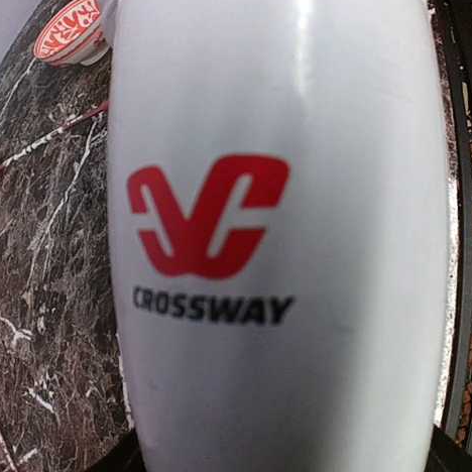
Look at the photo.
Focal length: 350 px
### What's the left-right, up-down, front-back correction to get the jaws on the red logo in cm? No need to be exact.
Left by 1 centimetre, up by 7 centimetres, back by 2 centimetres

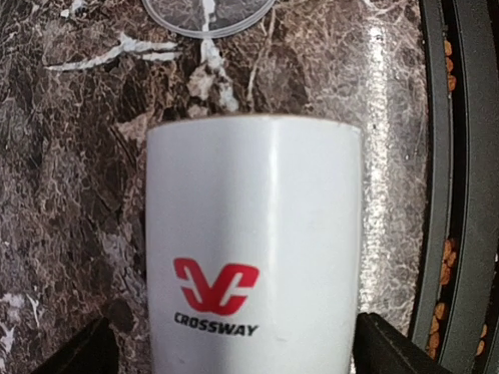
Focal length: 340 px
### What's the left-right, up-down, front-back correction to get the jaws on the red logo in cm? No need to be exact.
Left by 1 centimetre, up by 3 centimetres, back by 1 centimetre

